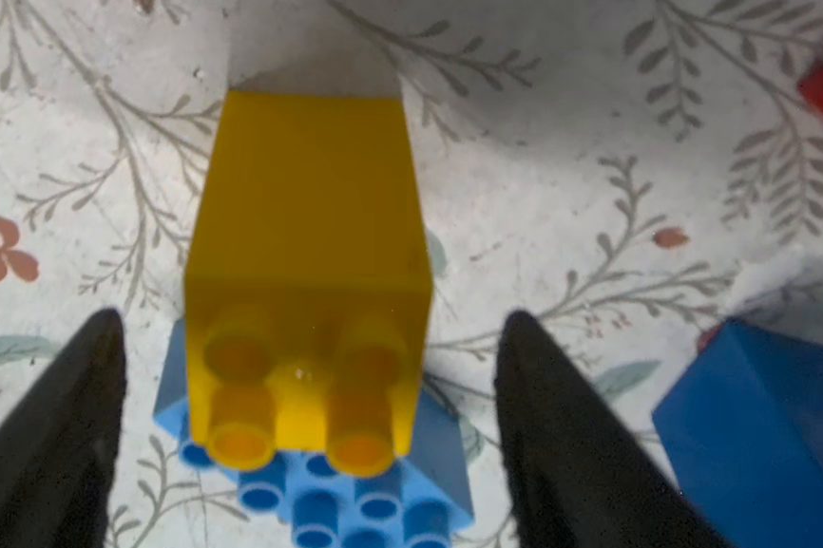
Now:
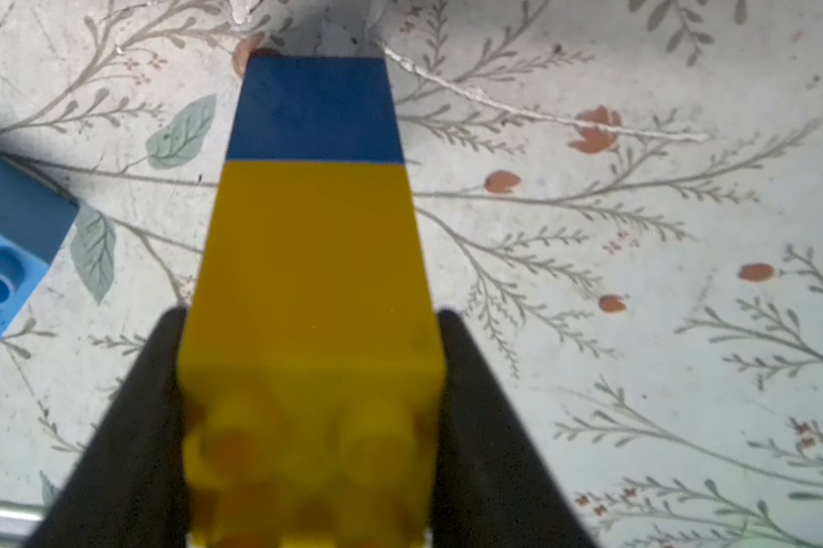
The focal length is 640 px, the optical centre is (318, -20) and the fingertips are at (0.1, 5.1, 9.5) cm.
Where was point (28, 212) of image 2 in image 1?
[446, 453]
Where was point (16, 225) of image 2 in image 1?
[446, 476]
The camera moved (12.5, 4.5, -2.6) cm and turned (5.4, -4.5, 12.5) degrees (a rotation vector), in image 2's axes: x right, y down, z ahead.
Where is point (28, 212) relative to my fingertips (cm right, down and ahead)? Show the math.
In image 1: (446, 453)
Lens distortion: small
Corrected for the turn = (446, 453) rotated by (-5.4, 4.5, -12.5) degrees = (629, 518)
Parallax in x = 629 − 28 = 601 px
Pixels from centre = 629 − 318 = 311 px
Depth = (focal length × move right − pixels from centre × move ahead) / parallax = (640 × 12.5 − 311 × (-2.6)) / 601 = (8000 − (-808.6)) / 601 = 8808.6 / 601 = 14.7 cm
Right of the camera ≈ -6.7 cm
Down from the camera ≈ 5.0 cm
From the fingertips = (right, down, depth) − fingertips = (-6.7, 5.0, 14.7) − (0.1, 5.1, 9.5) = (-6.8, -0.1, 5.2) cm
Is that point where the fingertips would close? no
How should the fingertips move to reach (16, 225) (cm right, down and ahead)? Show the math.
In image 1: (446, 476)
Lens distortion: small
Corrected for the turn = (446, 476) rotated by (-5.4, 4.5, -12.5) degrees = (636, 545)
Parallax in x = 636 − 16 = 620 px
Pixels from centre = 636 − 318 = 318 px
Depth = (focal length × move right − pixels from centre × move ahead) / parallax = (640 × 12.5 − 318 × (-2.6)) / 620 = (8000 − (-826.8)) / 620 = 8826.8 / 620 = 14.2 cm
Right of the camera ≈ -6.7 cm
Down from the camera ≈ 5.1 cm
From the fingertips = (right, down, depth) − fingertips = (-6.7, 5.1, 14.2) − (0.1, 5.1, 9.5) = (-6.8, 0.0, 4.7) cm
Is that point where the fingertips would close? no
